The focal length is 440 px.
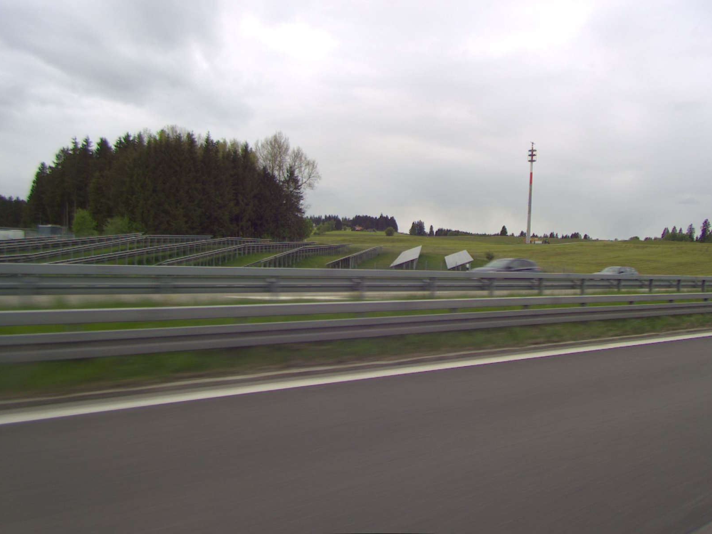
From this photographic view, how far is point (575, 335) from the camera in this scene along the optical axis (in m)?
9.08

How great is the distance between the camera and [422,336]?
7538 millimetres

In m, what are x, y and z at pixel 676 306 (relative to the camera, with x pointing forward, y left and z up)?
(11.56, -8.89, -1.06)

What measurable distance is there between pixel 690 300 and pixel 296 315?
1128cm

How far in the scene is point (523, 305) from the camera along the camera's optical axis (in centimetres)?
920

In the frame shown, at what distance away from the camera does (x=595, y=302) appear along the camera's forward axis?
11.2 m

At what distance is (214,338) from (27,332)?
2293 mm

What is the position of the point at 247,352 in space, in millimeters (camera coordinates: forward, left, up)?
(6273, 1513, -1150)

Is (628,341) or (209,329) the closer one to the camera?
(209,329)

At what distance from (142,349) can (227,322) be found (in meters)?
1.39

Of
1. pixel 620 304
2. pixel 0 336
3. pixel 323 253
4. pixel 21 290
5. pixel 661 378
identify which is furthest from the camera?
pixel 323 253

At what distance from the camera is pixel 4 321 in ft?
17.3

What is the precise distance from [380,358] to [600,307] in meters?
6.17

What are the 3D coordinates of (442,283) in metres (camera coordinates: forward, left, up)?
(11.35, -2.27, -0.40)

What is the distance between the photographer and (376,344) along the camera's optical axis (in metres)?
7.07

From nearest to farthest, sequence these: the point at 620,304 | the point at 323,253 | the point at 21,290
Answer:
the point at 21,290
the point at 620,304
the point at 323,253

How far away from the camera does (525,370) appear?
645 cm

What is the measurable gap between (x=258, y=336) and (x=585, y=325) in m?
7.31

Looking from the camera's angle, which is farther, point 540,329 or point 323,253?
point 323,253

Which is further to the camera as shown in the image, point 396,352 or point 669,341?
point 669,341

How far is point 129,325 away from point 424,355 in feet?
15.1

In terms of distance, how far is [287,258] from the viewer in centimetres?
5834

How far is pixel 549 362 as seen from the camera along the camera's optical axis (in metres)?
6.94
